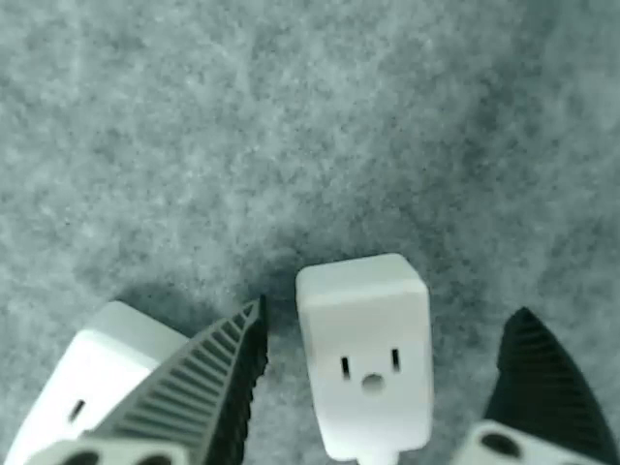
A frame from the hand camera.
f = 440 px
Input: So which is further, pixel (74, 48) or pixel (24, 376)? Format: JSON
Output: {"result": "pixel (24, 376)"}
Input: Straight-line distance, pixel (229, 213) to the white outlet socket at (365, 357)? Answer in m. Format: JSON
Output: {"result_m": 0.054}
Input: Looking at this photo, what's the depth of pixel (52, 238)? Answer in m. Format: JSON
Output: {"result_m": 0.122}
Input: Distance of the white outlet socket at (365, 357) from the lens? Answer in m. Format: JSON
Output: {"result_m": 0.115}
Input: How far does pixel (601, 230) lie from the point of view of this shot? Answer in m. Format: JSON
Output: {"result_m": 0.130}
